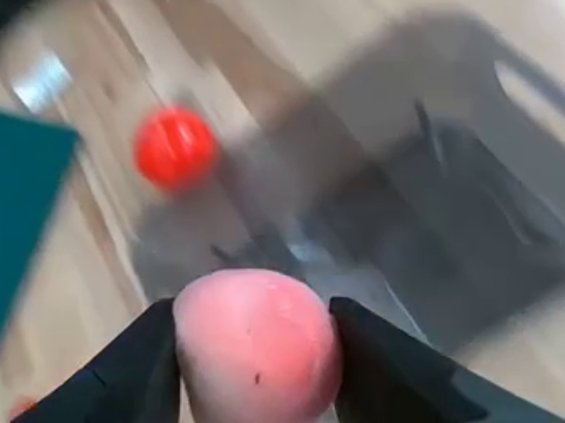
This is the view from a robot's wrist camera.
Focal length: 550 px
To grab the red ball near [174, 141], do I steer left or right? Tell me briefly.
The red ball near [174, 141]? left.
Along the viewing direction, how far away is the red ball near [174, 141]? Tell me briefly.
That's 35.8 centimetres.
